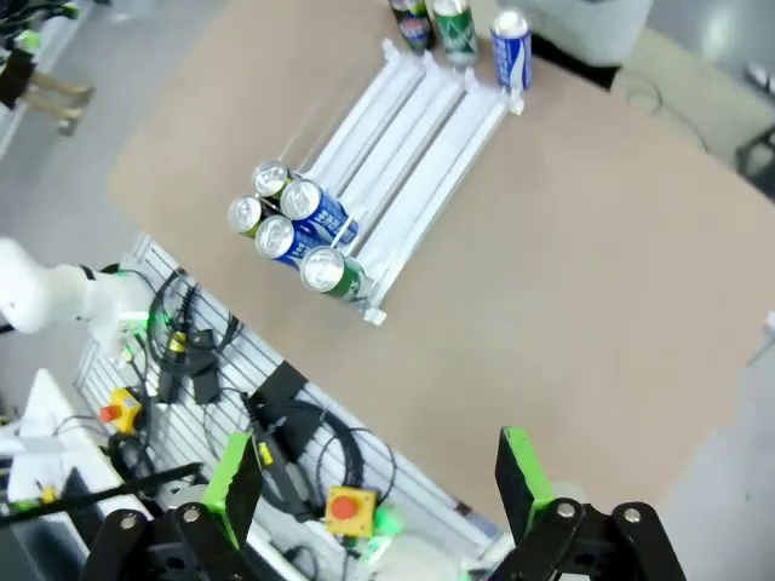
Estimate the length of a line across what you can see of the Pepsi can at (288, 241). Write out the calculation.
True size ≈ 4.6 cm
Endpoints: (277, 259), (298, 226)
Size in pixels = √((298 − 277)² + (259 − 226)²) = 39 px
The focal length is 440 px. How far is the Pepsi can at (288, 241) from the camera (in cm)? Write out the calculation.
Depth = focal length × true size ÷ size in pixels = 440 × 4.6 ÷ 39 = 51.9 cm
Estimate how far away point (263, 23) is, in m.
0.748
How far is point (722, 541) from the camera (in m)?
1.097
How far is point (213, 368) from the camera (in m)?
0.831
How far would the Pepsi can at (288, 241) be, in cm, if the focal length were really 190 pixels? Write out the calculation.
Depth = focal length × true size ÷ size in pixels = 190 × 4.6 ÷ 39 = 22.4 cm
